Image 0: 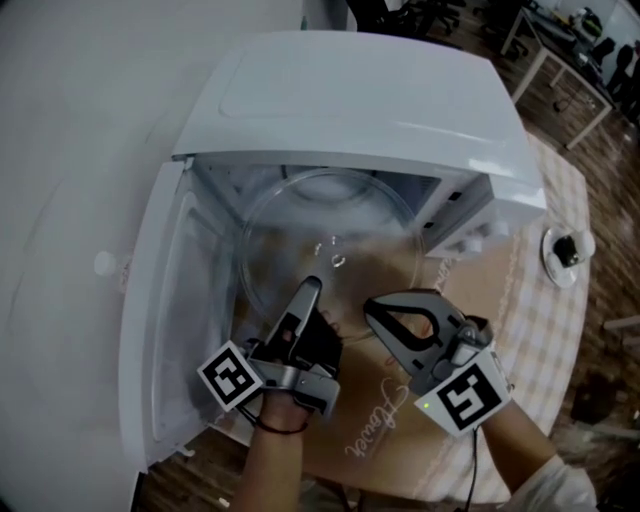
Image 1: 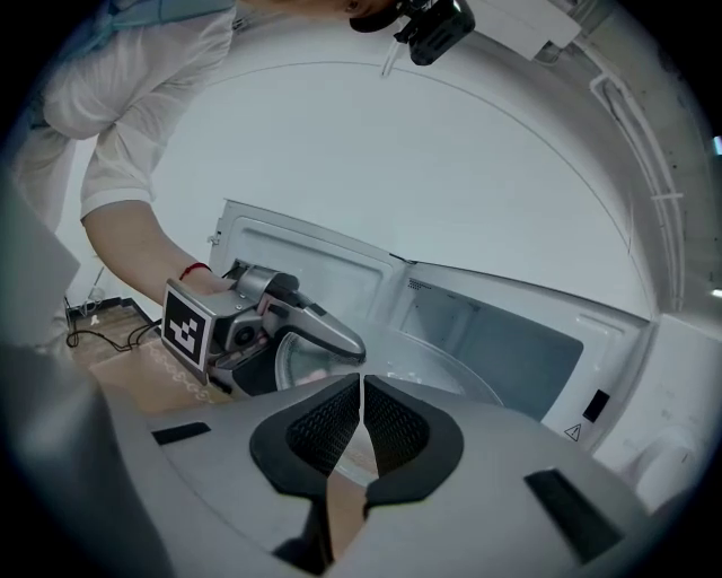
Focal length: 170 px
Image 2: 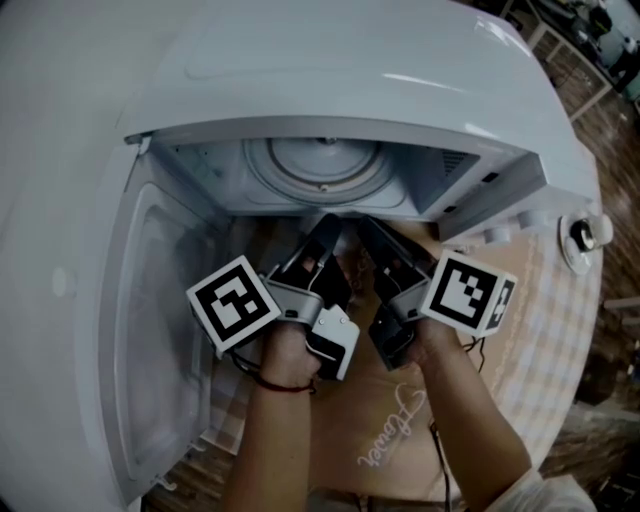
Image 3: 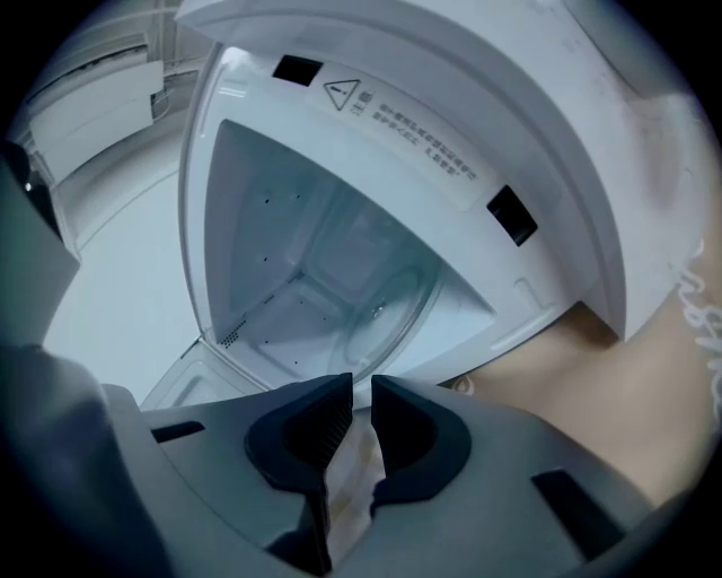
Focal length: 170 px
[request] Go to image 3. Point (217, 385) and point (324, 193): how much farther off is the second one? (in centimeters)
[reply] 7.9 cm.
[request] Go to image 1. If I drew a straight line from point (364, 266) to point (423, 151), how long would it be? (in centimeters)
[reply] 65.0 cm or so.
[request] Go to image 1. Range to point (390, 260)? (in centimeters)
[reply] Maybe 30.7 cm.
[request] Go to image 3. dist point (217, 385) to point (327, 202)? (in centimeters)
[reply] About 34.9 cm apart.
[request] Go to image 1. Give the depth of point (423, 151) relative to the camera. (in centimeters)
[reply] I'd say 57.6 cm.
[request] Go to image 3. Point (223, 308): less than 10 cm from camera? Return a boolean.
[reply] False
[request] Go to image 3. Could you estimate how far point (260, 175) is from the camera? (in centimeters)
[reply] Around 11.5 cm.
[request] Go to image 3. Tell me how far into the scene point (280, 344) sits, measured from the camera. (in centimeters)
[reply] That's 28.5 cm.
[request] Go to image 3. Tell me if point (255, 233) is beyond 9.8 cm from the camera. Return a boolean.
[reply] True
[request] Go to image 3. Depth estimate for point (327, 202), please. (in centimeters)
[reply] 29.0 cm, roughly.
